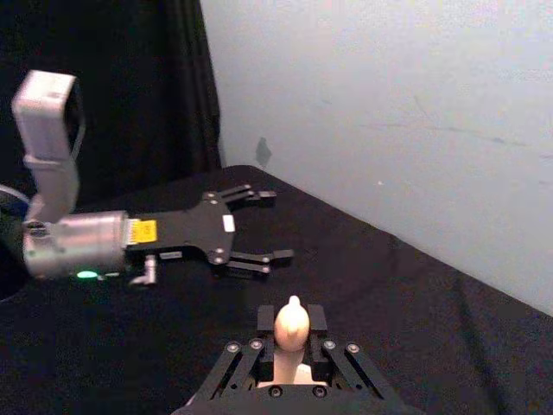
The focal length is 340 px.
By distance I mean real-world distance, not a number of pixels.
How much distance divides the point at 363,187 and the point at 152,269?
0.371 metres

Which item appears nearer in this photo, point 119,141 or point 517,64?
point 517,64

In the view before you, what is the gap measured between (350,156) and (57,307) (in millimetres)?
464

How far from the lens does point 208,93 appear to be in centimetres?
86.6

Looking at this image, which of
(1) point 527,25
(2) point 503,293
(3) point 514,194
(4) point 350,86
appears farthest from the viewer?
(4) point 350,86

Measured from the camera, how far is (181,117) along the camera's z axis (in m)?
0.895

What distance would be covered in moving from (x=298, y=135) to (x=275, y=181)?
12.6 cm

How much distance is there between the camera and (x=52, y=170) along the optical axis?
21.9cm

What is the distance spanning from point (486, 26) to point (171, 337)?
18.16 inches

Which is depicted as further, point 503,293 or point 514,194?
point 503,293

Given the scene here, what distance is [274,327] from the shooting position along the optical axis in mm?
146

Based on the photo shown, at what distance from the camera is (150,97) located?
33.78 inches

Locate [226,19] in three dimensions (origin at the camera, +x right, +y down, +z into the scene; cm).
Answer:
(-10.3, -40.8, 73.1)

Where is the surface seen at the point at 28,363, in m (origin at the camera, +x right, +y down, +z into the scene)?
(-0.249, 0.157, 0.341)

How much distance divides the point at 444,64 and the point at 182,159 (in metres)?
0.726

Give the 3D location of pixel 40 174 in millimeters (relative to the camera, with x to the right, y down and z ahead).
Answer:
(-153, -22, 220)

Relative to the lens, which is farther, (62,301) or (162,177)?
(162,177)

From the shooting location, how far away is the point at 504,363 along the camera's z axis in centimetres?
32.0

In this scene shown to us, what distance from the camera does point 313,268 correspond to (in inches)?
18.45

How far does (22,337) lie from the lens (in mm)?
371

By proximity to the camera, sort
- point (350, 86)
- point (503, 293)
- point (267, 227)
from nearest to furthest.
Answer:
1. point (503, 293)
2. point (350, 86)
3. point (267, 227)

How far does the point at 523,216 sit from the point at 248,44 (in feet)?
1.889

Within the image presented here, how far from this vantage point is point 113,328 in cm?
38.2
